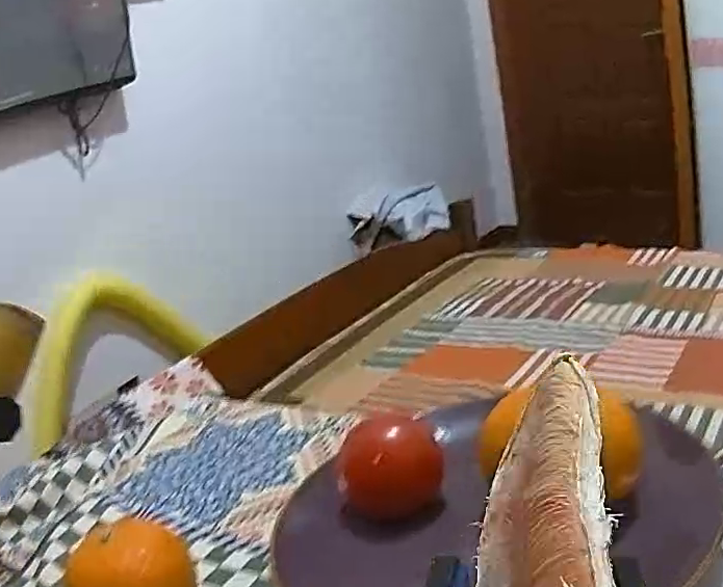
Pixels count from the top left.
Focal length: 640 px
1. In this photo, does the big orange @ (x=131, y=582) lie less than 20 cm from the point the shot was taken from?
Nope.
2. What's the camera's distance to the tomato @ (x=389, y=465)?
Approx. 27.2 cm.
3. Does the spot at (x=210, y=29) lie farther from the camera than the plate @ (x=380, y=577)?
Yep.
4. Find which of the spot at (x=671, y=548) and the spot at (x=665, y=218) lies farther from the camera.
The spot at (x=665, y=218).
5. Depth-wise, which is further back, the spot at (x=379, y=114) or the spot at (x=176, y=407)?
The spot at (x=379, y=114).
6. i need the depth for the spot at (x=123, y=296)
Approx. 144.7 cm.
